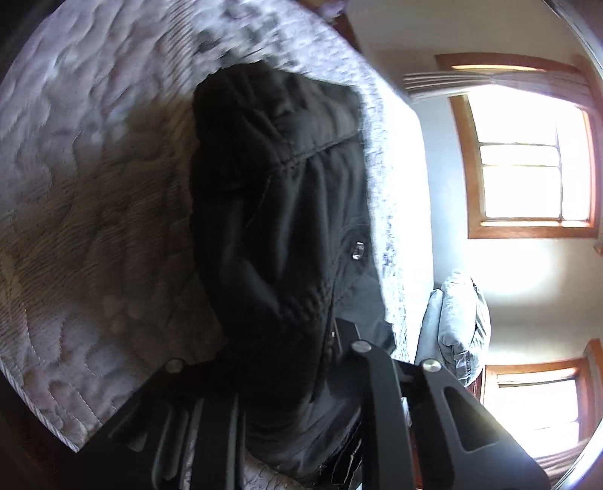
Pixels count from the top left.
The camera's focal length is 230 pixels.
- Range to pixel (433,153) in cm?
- 166.1 centimeters
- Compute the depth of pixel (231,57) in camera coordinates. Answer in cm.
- 13.0 centimeters
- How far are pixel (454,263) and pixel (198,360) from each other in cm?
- 239.4 centimeters
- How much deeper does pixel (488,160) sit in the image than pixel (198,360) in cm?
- 138.3 centimeters
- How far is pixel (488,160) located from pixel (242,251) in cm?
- 237.3 centimeters
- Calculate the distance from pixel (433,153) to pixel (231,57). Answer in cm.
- 204.4 centimeters
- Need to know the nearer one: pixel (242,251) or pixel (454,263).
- pixel (242,251)
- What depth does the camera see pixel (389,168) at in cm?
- 52.0 centimeters
